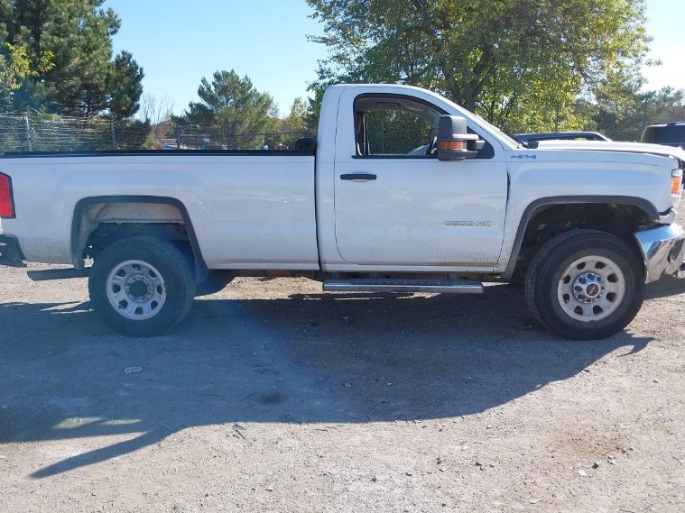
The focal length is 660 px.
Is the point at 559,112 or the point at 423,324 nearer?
the point at 423,324

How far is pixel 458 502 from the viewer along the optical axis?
10.8 ft

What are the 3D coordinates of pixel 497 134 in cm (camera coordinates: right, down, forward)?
(133, -105, 565)

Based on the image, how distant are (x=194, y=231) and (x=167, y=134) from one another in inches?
778

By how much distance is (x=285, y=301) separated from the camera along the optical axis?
735cm

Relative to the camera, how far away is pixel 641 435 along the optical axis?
13.0 ft

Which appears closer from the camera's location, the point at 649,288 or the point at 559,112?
the point at 649,288

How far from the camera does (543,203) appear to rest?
547cm

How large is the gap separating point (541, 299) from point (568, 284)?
264mm

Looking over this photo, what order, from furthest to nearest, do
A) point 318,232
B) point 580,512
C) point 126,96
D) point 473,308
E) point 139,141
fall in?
point 126,96, point 139,141, point 473,308, point 318,232, point 580,512

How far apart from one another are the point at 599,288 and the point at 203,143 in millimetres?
17379

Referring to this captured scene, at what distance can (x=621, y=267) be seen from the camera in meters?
5.56

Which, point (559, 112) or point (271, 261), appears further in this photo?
point (559, 112)

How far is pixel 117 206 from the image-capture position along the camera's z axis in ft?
19.5

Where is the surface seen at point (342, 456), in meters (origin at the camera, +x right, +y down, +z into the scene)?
(0.00, 1.14, 3.77)

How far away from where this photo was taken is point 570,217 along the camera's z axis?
232 inches

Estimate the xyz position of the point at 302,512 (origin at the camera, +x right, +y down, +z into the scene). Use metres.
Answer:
(-0.19, 1.25, 3.21)

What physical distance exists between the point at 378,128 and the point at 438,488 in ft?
15.5

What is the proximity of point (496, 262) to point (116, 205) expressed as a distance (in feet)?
11.3

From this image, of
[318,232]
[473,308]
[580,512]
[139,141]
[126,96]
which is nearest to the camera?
[580,512]

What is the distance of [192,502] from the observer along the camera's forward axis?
3.31 metres

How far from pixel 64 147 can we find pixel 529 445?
1463 centimetres

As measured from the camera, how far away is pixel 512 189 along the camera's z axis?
548 cm
